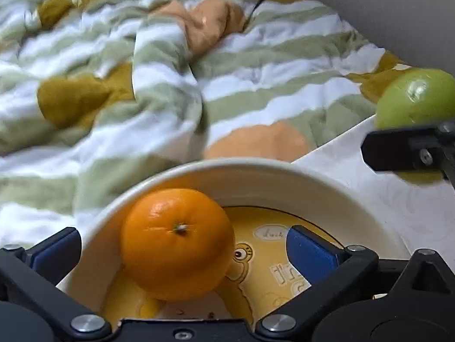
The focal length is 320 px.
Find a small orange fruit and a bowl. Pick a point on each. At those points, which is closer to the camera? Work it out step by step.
Small orange fruit: at (177, 236), depth ≈ 14.3 cm
Bowl: at (290, 193), depth ≈ 19.0 cm
Compare the depths: 14.3 < 19.0
Closer to the camera: small orange fruit
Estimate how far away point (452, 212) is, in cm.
19.6
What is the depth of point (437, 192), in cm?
21.0
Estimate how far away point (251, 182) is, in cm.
19.4
